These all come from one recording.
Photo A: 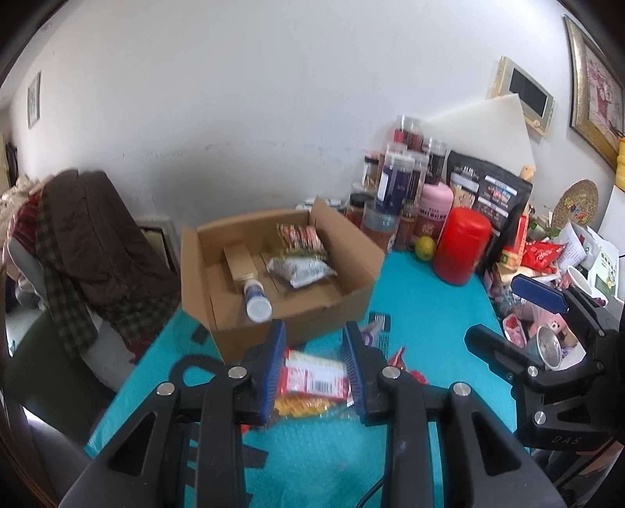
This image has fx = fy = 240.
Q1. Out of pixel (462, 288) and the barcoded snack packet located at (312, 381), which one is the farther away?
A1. pixel (462, 288)

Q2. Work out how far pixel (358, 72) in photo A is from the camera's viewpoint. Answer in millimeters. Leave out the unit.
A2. 442

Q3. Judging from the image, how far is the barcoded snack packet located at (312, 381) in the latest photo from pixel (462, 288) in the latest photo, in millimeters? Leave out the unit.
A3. 397

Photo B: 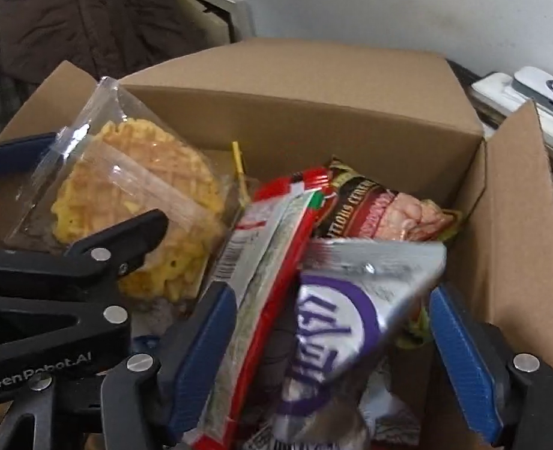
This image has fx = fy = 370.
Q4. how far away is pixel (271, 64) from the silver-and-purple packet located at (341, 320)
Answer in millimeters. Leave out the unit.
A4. 206

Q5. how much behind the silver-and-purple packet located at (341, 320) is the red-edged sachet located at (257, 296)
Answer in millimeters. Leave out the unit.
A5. 28

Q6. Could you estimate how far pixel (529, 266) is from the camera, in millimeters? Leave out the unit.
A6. 102

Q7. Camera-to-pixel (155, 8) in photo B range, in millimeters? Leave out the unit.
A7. 593

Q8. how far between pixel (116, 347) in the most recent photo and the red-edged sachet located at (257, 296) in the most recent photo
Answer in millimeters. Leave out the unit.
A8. 62

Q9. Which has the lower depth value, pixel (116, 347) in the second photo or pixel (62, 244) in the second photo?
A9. pixel (116, 347) in the second photo

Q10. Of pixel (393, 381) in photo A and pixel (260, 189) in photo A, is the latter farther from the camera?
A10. Yes.

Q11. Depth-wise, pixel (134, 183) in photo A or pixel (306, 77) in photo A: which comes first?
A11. pixel (306, 77) in photo A

